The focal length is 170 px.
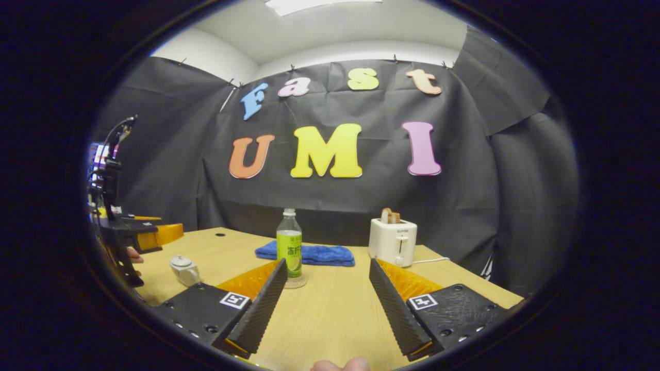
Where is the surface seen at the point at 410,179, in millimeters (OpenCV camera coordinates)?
(345, -51, 667)

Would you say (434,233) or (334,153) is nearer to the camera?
(434,233)

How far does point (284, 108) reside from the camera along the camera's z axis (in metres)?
0.965

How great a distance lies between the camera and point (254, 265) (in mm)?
426

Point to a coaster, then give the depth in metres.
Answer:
(295, 283), 0.353 metres

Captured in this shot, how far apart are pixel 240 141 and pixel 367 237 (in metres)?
1.063

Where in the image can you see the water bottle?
(289,246)

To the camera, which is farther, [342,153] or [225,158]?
[225,158]

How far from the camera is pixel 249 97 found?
1.139m

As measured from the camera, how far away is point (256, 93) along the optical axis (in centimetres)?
112.5

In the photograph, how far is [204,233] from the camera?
692mm

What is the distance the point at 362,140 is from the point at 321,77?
0.753 meters

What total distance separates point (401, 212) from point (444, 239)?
257 millimetres

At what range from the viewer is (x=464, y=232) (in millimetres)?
536

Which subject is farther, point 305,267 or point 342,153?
point 342,153

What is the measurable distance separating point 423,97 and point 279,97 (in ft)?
3.250

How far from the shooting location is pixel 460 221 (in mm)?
557

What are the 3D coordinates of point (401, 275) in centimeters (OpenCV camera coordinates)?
(5.3, 7.3, 10.2)

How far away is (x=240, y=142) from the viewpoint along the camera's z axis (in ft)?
3.275
